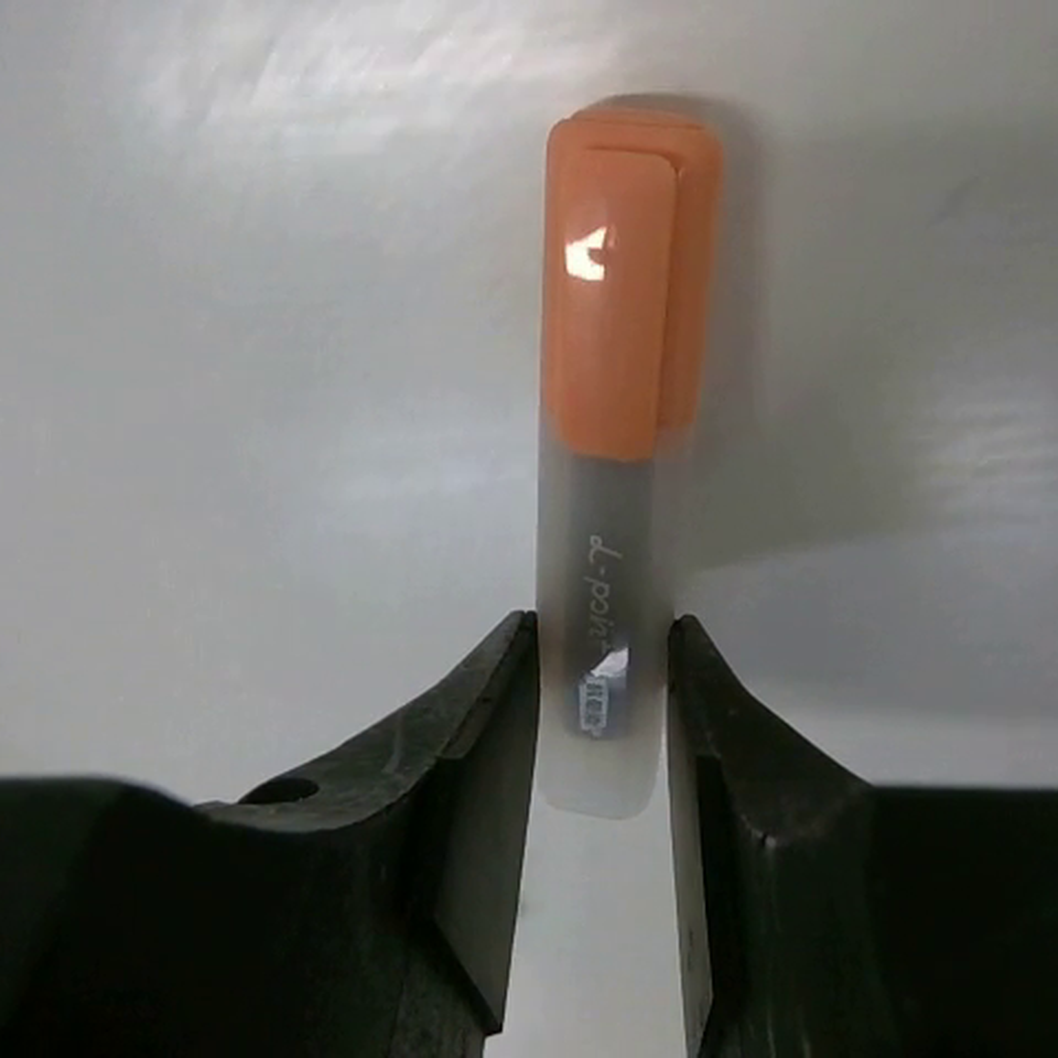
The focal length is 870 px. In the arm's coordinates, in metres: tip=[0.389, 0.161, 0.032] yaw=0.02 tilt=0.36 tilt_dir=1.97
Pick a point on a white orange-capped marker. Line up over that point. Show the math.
White orange-capped marker: pixel (633, 175)
Spot straight below the gripper: (602, 633)
Offset right in the image ≈ 0.005 m
Offset up in the image ≈ 0.075 m
Image right, in the arm's axes = (cos(yaw), sin(yaw)) = (cos(0.02), sin(0.02)) = (1.000, 0.020)
Image up, in the arm's axes = (-sin(yaw), cos(yaw)) = (-0.020, 1.000)
Move = offset right × image right + offset up × image up = 0.005 × (1.000, 0.020) + 0.075 × (-0.020, 1.000) = (0.004, 0.075) m
Goal = tip + move = (0.389, 0.161) + (0.004, 0.075) = (0.393, 0.236) m
Distance to move = √(0.004² + 0.075²) = 0.075 m
Lined up to begin with (within 0.02 m)? 0.075 ≥ 0.02, so no
